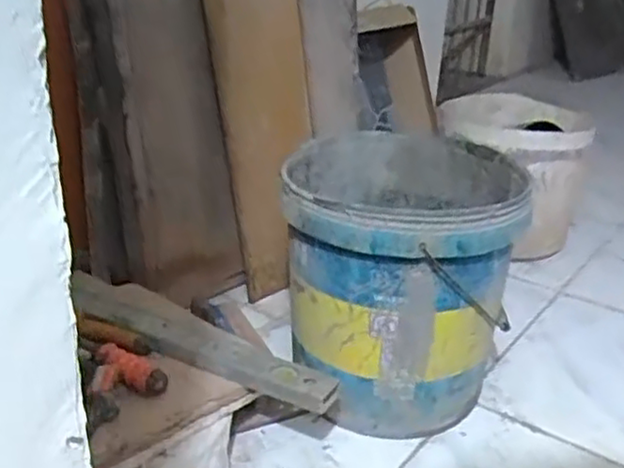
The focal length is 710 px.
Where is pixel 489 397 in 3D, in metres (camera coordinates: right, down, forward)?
(0.241, 0.222, 0.985)

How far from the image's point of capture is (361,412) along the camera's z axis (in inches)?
35.11

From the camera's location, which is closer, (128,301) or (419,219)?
(419,219)

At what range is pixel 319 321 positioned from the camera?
863mm

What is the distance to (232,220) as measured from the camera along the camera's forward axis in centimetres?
127.9

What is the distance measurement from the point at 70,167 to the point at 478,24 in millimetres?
1749

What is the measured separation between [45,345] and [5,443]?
0.045 metres

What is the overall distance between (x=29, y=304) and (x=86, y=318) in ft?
2.090

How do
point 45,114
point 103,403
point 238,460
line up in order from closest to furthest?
point 45,114
point 103,403
point 238,460

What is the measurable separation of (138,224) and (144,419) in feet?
1.621

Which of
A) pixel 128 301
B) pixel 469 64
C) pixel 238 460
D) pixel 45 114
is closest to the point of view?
pixel 45 114

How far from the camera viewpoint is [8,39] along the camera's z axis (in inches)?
10.36

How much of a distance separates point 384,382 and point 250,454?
0.605 feet

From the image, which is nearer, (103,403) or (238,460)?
(103,403)

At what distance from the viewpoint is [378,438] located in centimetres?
90.2

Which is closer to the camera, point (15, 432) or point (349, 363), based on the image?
point (15, 432)

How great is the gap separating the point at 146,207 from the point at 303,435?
47.7cm

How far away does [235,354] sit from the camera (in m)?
0.852

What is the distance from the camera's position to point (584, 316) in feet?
3.889

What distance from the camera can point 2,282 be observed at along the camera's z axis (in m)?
0.279

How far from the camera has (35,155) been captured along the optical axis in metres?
0.283

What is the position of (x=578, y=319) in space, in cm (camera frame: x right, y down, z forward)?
(42.8, 13.8, 116.8)

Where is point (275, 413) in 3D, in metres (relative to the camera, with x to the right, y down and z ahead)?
(-0.047, 0.230, 0.916)
